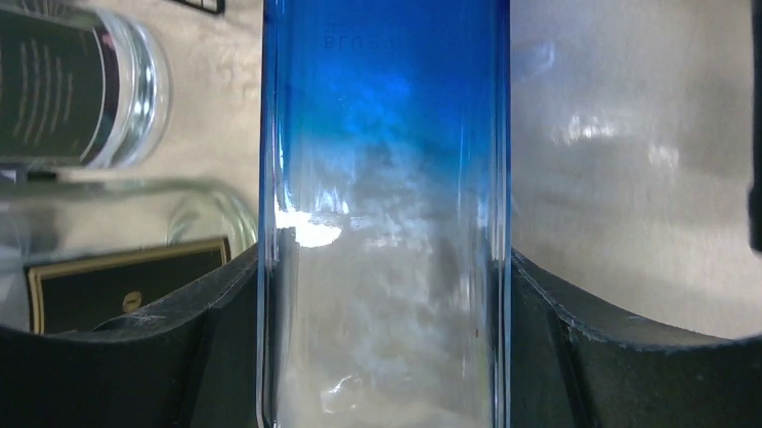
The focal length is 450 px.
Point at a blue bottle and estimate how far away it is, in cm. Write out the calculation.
Location: (385, 164)
Edge pixels: (261, 182), (508, 182)
Size in pixels = 508 - 261 = 247 px
Actual size ≈ 6.0 cm
Depth = focal length · actual size / size in pixels = 450 · 6.0 / 247 = 10.9 cm
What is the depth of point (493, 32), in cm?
10.6
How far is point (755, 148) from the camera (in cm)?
10.2
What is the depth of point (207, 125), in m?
0.243
